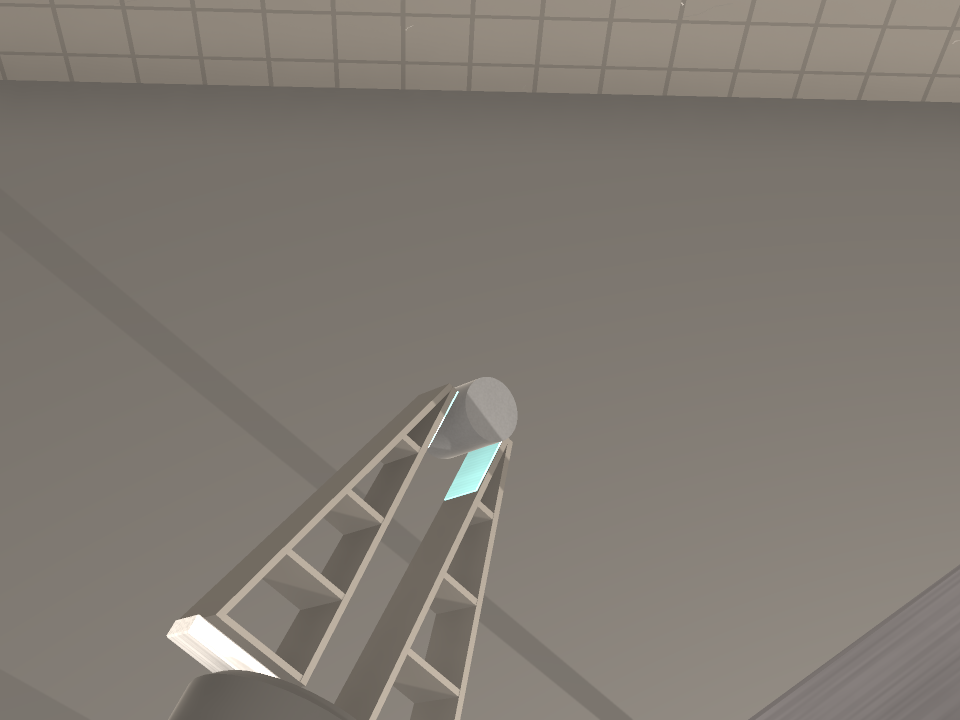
### Work out how far pixel (383, 473) is from the cylinder at (476, 419).
A) 0.8 inches B) 1.3 inches
B)

### how far pixel (891, 401) from pixel (500, 478)
A) 5.6 inches B) 8.7 inches C) 2.3 inches D) 3.6 inches
B)

### I'm trying to figure out if pixel (785, 712) or the cylinder at (476, 419) is closer to the camera. Which?
A) the cylinder at (476, 419) B) pixel (785, 712)
B)

### Which is at less depth: pixel (331, 581) or pixel (659, 283)?
A) pixel (331, 581) B) pixel (659, 283)
A)

### Camera distance of pixel (500, 478)?
A) 19.8 inches B) 11.5 inches C) 34.2 inches
A)

### camera to pixel (891, 401) distance pls
A) 13.5 inches B) 7.1 inches C) 49.1 inches D) 25.8 inches
D)

